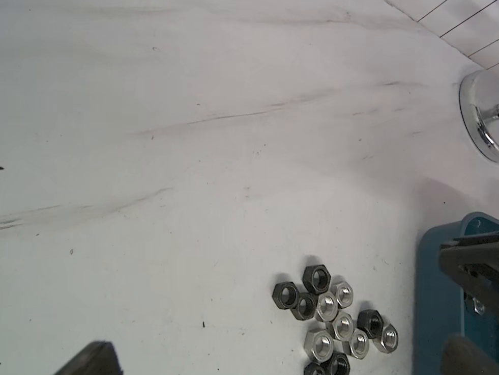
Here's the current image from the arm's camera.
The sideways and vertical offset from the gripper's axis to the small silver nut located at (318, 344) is 50 mm to the right and 202 mm down.
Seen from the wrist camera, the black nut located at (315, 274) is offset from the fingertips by 50 mm to the right.
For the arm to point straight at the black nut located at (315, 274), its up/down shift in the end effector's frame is 161 mm down.
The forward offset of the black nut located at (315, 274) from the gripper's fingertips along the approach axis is 191 mm.
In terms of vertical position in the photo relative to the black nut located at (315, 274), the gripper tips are further down.
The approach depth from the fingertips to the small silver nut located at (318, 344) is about 149 mm.
